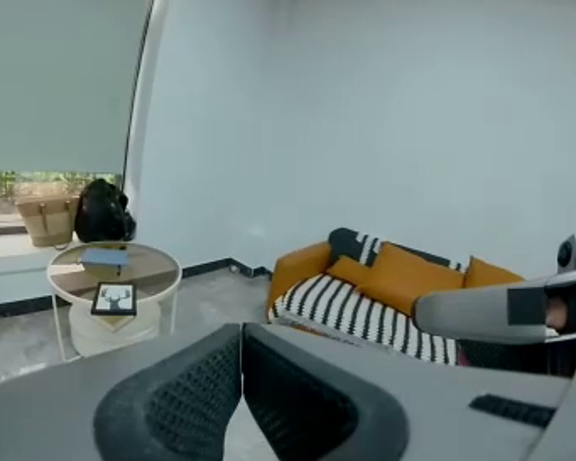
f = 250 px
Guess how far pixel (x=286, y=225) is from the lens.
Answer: About 2.17 metres
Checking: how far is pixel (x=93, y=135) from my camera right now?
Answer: About 1.24 metres
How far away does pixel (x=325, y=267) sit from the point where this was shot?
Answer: About 1.81 metres
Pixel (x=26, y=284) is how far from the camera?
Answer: About 0.98 metres
